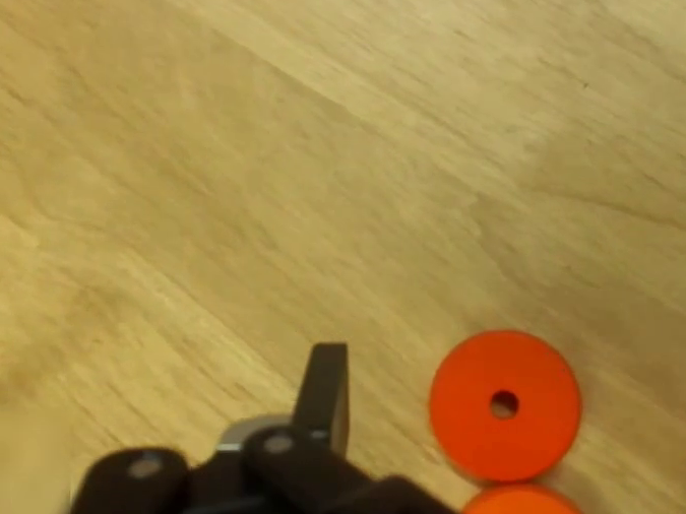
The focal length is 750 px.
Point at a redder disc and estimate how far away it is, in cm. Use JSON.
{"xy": [504, 392], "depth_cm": 18.6}
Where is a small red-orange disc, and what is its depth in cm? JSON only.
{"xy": [517, 511], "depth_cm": 17.7}
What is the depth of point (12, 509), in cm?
20.2
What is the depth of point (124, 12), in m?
0.211
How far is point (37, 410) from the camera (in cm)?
20.4
